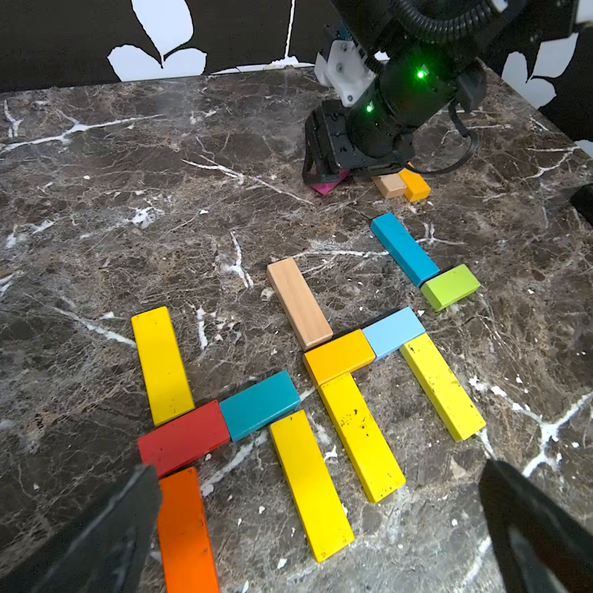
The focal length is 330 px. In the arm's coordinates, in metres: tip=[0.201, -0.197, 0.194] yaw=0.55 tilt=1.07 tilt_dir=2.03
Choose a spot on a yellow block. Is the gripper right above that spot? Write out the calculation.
Yellow block: pixel (324, 520)
Going straight down, the gripper lands at: (273, 507)
Offset right in the image ≈ 0.036 m
Offset up in the image ≈ -0.007 m
Image right, in the arm's axes = (cos(yaw), sin(yaw)) = (cos(0.55), sin(0.55)) = (0.853, 0.523)
Image up, in the arm's axes = (-sin(yaw), cos(yaw)) = (-0.523, 0.853)
Move = offset right × image right + offset up × image up = 0.036 × (0.853, 0.523) + (-0.007) × (-0.523, 0.853) = (0.034, 0.013) m
New position = tip + move = (0.201, -0.197) + (0.034, 0.013) = (0.235, -0.184) m
Length of the move = √(0.034² + 0.013²) = 0.036 m
Lined up (within 0.02 m)? 0.036 ≥ 0.02, so no
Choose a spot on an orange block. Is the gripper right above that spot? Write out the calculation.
Orange block: pixel (183, 524)
Going straight down, the gripper lands at: (273, 507)
Offset right in the image ≈ -0.060 m
Offset up in the image ≈ -0.009 m
Image right, in the arm's axes = (cos(yaw), sin(yaw)) = (cos(0.55), sin(0.55)) = (0.853, 0.523)
Image up, in the arm's axes = (-sin(yaw), cos(yaw)) = (-0.523, 0.853)
Move = offset right × image right + offset up × image up = -0.060 × (0.853, 0.523) + (-0.009) × (-0.523, 0.853) = (-0.046, -0.039) m
New position = tip + move = (0.201, -0.197) + (-0.046, -0.039) = (0.155, -0.236) m
Length of the move = √((-0.046)² + (-0.039)²) = 0.060 m
Lined up (within 0.02 m)? 0.060 ≥ 0.02, so no
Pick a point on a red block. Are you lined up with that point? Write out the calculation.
Red block: pixel (192, 435)
Going straight down, the gripper lands at: (273, 507)
Offset right in the image ≈ -0.064 m
Offset up in the image ≈ 0.041 m
Image right, in the arm's axes = (cos(yaw), sin(yaw)) = (cos(0.55), sin(0.55)) = (0.853, 0.523)
Image up, in the arm's axes = (-sin(yaw), cos(yaw)) = (-0.523, 0.853)
Move = offset right × image right + offset up × image up = -0.064 × (0.853, 0.523) + 0.041 × (-0.523, 0.853) = (-0.076, 0.002) m
New position = tip + move = (0.201, -0.197) + (-0.076, 0.002) = (0.125, -0.195) m
Length of the move = √((-0.076)² + 0.002²) = 0.076 m
Lined up (within 0.02 m)? 0.076 ≥ 0.02, so no
